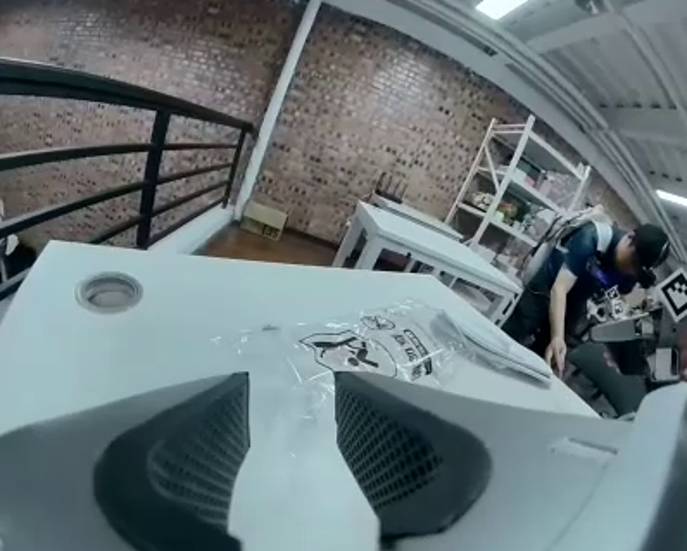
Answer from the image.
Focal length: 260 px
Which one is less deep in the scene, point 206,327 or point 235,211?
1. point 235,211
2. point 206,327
2.

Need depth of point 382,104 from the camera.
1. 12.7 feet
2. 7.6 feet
2.

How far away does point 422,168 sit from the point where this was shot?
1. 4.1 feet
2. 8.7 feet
2.

